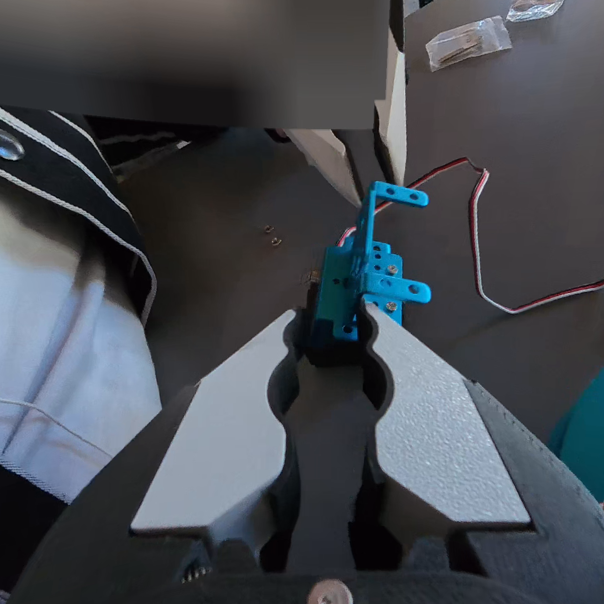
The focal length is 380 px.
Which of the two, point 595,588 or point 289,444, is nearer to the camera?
point 595,588

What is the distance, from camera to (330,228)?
0.826ft

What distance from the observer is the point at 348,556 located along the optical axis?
0.142 m

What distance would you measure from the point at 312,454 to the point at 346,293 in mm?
78

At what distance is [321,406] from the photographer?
183 mm

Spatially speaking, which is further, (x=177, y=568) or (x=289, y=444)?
(x=289, y=444)

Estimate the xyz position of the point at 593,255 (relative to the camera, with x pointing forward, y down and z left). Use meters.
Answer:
(0.182, -0.024, -0.148)

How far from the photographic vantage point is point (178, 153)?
36.3 centimetres

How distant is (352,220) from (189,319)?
121mm

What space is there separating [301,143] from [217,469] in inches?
6.55

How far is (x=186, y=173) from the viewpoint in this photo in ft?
1.114

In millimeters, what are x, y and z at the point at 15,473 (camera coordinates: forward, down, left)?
(135, 60, 99)

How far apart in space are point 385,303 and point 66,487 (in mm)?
152

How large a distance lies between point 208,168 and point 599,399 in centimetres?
32.0

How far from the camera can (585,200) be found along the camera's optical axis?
0.661 ft

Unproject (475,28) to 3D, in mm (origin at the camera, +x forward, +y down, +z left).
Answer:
(319, -220, -143)

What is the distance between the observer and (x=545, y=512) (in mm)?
58

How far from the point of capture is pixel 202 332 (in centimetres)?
23.5

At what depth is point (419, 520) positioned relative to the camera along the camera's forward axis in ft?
0.200

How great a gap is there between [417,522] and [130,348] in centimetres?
20.5
